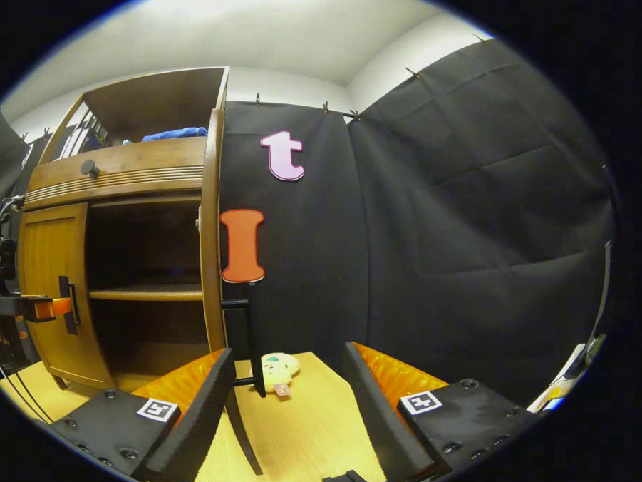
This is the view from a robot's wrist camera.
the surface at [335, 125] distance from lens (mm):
1172
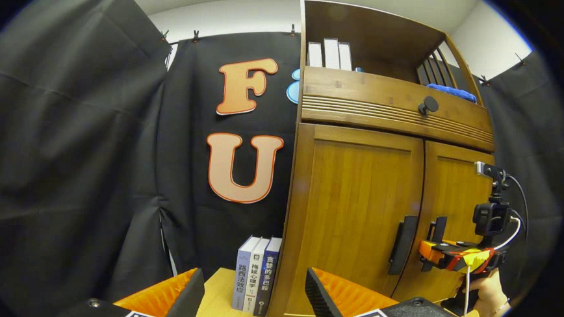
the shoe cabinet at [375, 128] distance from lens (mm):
394
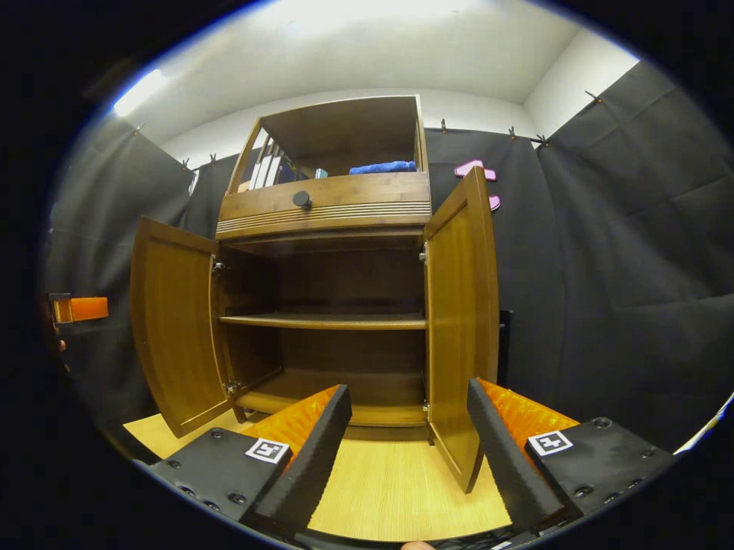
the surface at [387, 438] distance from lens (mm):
532
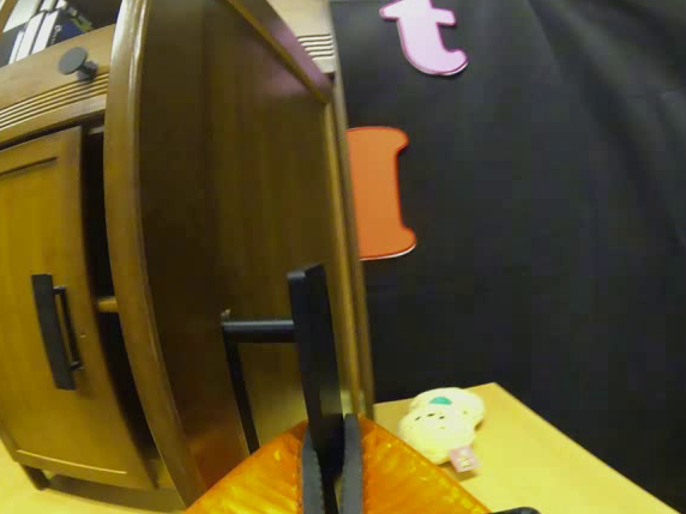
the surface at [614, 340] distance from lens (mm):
759
